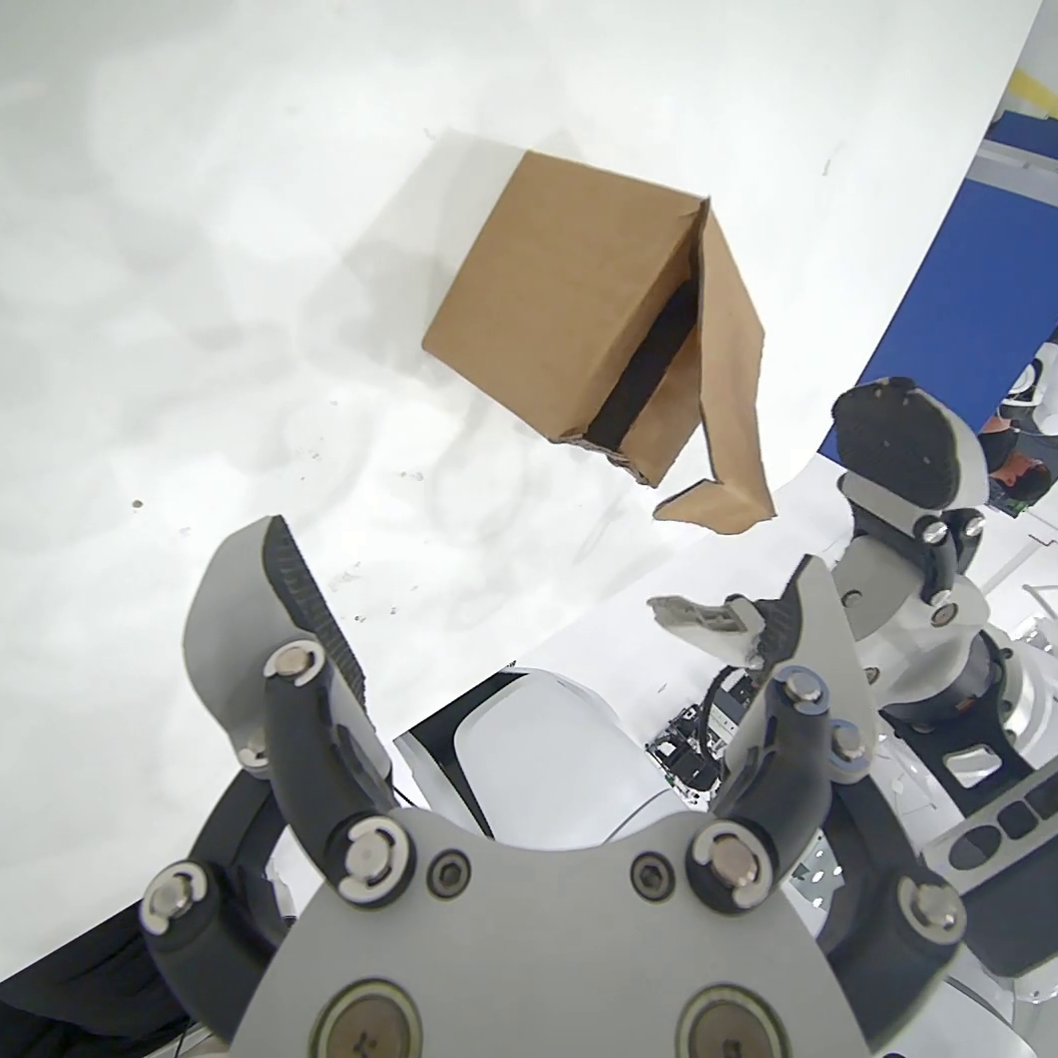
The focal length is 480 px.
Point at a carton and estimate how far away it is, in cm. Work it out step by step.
Position in the image: (568, 299)
Edges: (569, 444), (722, 230)
Size in the image = √((722 − 569)² + (444 − 230)²) = 263 px
Physical size ≈ 8.1 cm
Depth = focal length × physical size ÷ size in the image = 480 × 8.1 ÷ 263 = 14.8 cm
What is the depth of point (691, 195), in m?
0.14
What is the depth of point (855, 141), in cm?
28.8
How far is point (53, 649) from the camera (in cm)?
16.3
